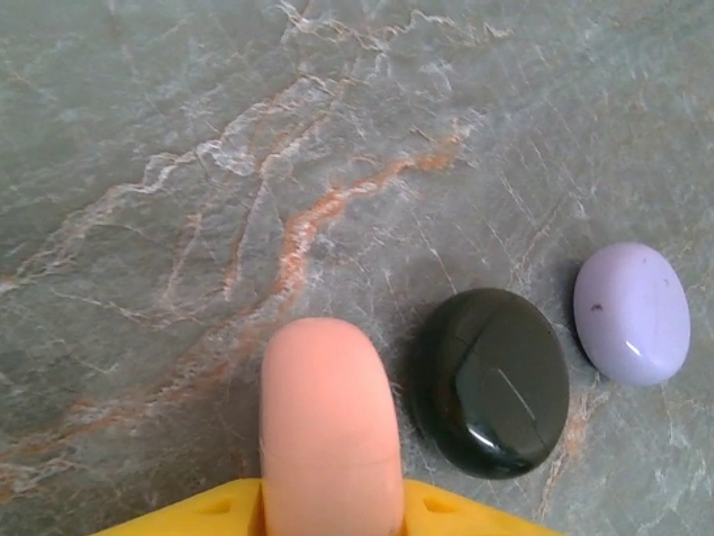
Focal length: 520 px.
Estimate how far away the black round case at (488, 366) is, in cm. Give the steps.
Physical size ~ 4.7 cm
Endpoints: (488, 289), (488, 477)
Size in pixels = 477 - 289 = 188 px
Depth = focal length * physical size / size in pixels = 520 * 4.7 / 188 = 13.0 cm
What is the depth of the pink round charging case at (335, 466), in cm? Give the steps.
Physical size ~ 2.0 cm
Endpoints: (261, 473), (401, 461)
Size in pixels = sqrt((401 - 261)**2 + (473 - 461)**2) = 141 px
Depth = focal length * physical size / size in pixels = 520 * 2.0 / 141 = 7.4 cm
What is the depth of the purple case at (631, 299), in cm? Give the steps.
Physical size ~ 4.7 cm
Endpoints: (631, 242), (631, 383)
Size in pixels = 383 - 242 = 141 px
Depth = focal length * physical size / size in pixels = 520 * 4.7 / 141 = 17.3 cm
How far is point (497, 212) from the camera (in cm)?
16.5
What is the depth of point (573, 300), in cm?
17.9
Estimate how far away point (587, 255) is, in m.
0.188
